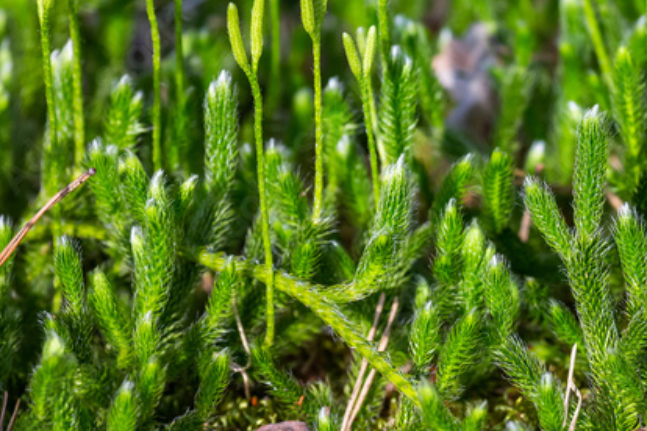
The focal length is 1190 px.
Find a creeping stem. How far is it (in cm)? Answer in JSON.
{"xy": [324, 314], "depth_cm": 41.9}
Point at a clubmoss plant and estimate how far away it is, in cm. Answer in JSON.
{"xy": [260, 122], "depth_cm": 40.2}
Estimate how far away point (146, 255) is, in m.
0.413
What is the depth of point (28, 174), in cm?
53.1
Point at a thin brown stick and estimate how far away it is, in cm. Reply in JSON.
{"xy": [363, 366], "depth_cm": 42.7}
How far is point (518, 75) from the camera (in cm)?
54.4
